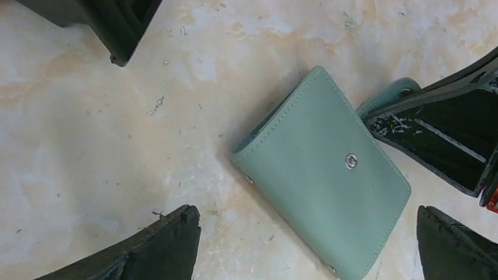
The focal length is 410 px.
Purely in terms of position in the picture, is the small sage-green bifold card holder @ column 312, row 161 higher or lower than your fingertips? higher
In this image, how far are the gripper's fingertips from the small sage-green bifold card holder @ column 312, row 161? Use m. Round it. 0.07
